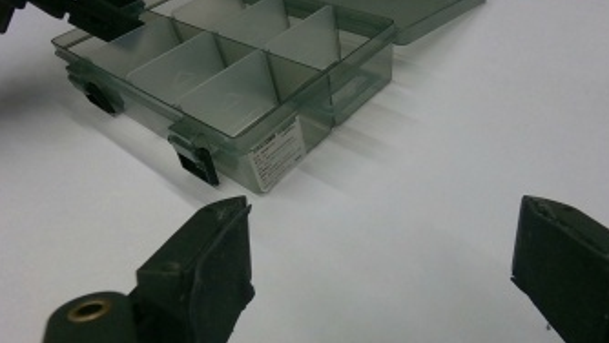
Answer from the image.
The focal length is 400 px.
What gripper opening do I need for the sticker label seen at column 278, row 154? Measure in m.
about 0.034 metres

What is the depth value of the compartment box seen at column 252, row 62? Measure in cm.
about 22.5 centimetres

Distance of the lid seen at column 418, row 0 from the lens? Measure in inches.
about 13.3 inches

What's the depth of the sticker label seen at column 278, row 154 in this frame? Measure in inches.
about 8.0 inches

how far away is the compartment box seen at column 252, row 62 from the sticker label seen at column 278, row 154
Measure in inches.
about 2.4 inches

